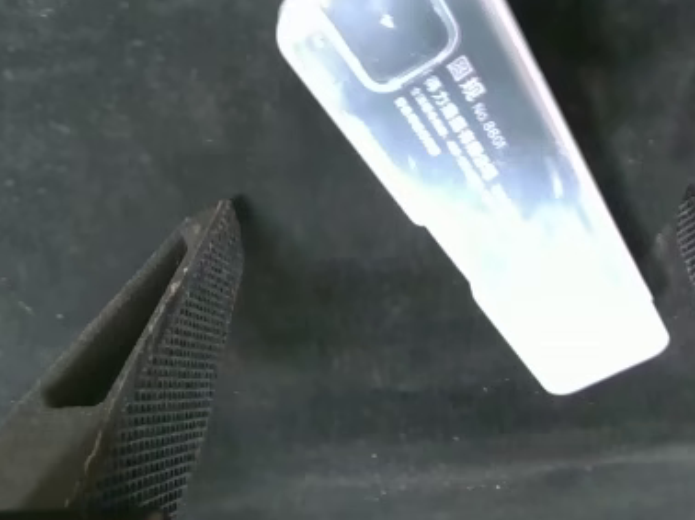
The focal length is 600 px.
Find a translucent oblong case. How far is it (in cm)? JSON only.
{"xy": [469, 162], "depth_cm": 11.2}
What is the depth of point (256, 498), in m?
0.177
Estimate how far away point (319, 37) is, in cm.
9.6
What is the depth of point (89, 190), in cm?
12.0
